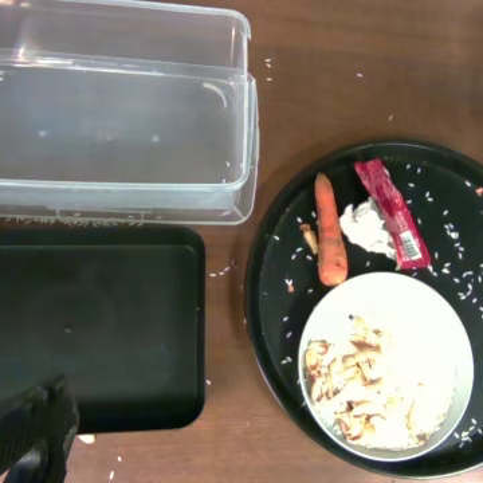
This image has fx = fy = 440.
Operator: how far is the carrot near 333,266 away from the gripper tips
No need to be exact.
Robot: 36 cm
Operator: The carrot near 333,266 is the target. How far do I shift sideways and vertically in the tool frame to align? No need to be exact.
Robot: right 4 cm; down 15 cm
